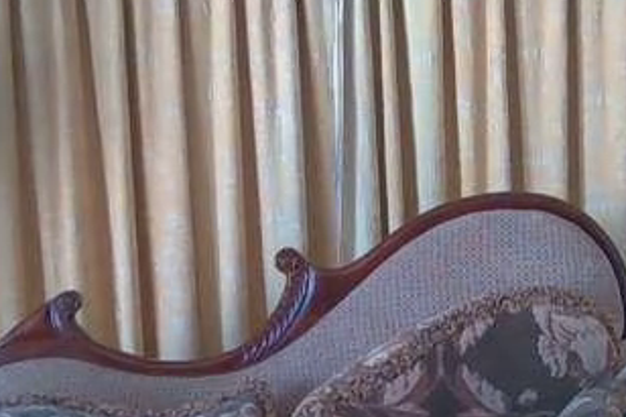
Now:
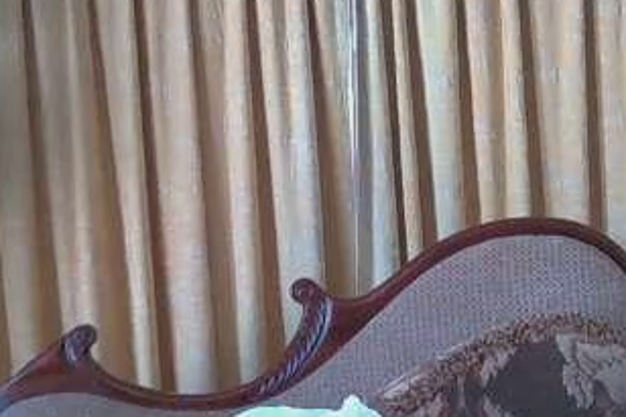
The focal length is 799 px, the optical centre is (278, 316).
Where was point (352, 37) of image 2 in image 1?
[338, 9]
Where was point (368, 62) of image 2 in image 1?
[354, 34]
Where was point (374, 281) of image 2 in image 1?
[357, 252]
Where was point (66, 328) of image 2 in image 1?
[49, 294]
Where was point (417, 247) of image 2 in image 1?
[399, 219]
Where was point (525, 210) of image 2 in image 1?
[505, 185]
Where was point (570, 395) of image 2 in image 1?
[545, 365]
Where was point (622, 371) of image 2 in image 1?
[596, 342]
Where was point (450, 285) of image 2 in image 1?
[431, 257]
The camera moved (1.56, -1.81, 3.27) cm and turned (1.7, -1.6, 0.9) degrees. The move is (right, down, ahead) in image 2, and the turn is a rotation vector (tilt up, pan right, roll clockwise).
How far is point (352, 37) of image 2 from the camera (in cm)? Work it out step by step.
Match in image 1: (338, 9)
Lens distortion: small
With the camera's turn undone = (338, 9) rotated by (-1.7, 1.6, -0.9) degrees = (355, 34)
Shift in x = 355 - 352 = 3 px, too small to triangulate
Depth by eye ≈ 238.4 cm
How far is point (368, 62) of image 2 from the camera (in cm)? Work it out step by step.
Match in image 1: (354, 34)
Lens distortion: small
With the camera's turn undone = (354, 34) rotated by (-1.7, 1.6, -0.9) degrees = (371, 58)
Shift in y = 58 - 62 = -4 px, too small to triangulate
Depth by eye ≈ 238.8 cm
